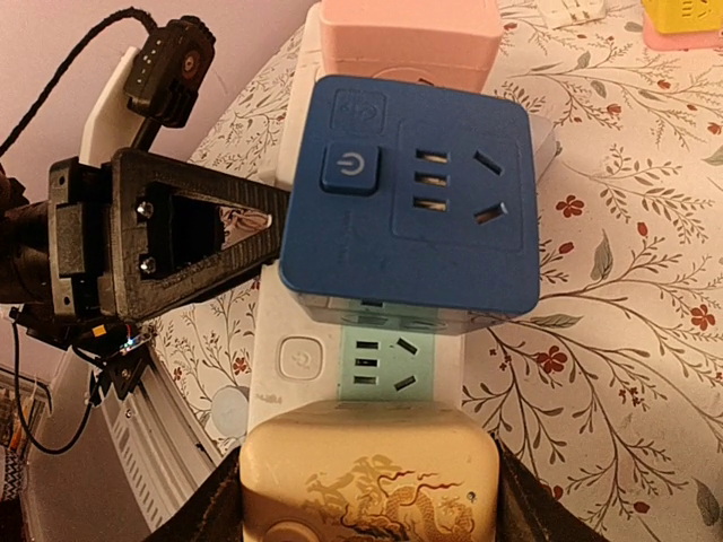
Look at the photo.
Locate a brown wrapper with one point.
Brown wrapper not found
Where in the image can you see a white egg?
No white egg in view
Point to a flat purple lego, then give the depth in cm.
Can't see any flat purple lego
Estimate the camera's range to the strip seen at <296, 361>. Measure in cm.
13.3
